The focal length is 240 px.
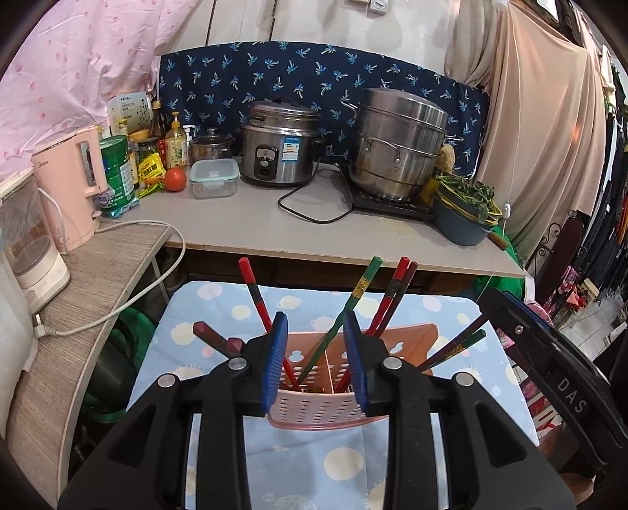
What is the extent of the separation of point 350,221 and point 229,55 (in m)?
0.805

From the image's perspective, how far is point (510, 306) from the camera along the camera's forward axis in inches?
4.23

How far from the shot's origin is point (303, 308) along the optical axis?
16.81 inches

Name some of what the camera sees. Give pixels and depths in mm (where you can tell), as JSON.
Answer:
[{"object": "grey counter", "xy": [314, 235], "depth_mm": 555}, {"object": "rice cooker", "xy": [281, 142], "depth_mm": 634}, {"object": "blue spotted cloth", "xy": [341, 462]}, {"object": "plastic box", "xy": [214, 179], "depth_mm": 589}, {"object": "cable", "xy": [161, 278]}, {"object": "pink kettle", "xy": [72, 188]}]

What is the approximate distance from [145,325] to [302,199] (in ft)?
1.882

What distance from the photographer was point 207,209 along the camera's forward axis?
581 millimetres

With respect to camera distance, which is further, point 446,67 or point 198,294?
point 446,67

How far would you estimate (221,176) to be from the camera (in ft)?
1.984

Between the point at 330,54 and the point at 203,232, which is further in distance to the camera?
the point at 330,54

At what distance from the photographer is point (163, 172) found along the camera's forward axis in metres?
0.645

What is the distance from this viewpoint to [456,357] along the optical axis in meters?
0.360

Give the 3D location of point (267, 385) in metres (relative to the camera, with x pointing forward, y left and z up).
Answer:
(0.073, 0.016, -0.045)

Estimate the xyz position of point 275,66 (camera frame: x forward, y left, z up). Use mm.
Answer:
(700, 148, 711)

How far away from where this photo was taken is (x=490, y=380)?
31.4cm

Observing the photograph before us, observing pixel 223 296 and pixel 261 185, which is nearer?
pixel 223 296

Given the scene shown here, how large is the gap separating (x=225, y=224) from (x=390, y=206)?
456 millimetres

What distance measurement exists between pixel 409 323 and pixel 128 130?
3.502 feet

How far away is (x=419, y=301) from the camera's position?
47.2cm
